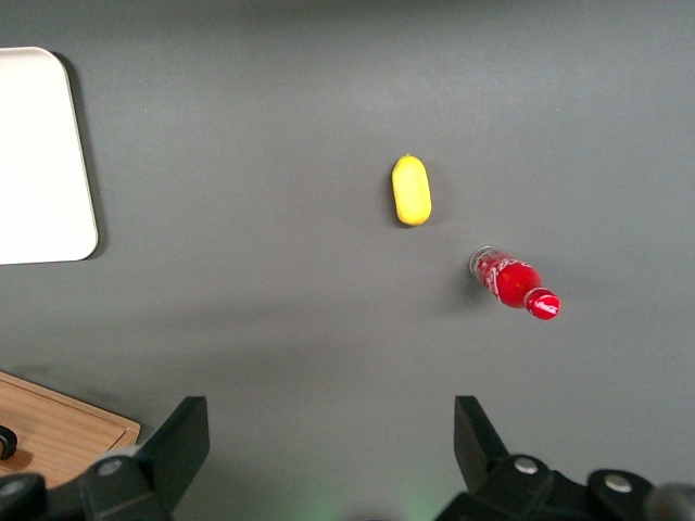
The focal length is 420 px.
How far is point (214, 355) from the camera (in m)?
0.594
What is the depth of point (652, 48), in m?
0.518
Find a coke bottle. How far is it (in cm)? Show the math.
Position in the image: (513, 281)
Edges: (501, 300), (531, 267)
Apparent span = sqrt((531 - 501)^2 + (300 - 267)^2) = 45 px
Real span ≈ 4.7 cm
Depth = focal length * real span / apparent span = 420 * 4.7 / 45 = 43.9 cm
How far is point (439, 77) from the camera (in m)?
0.522
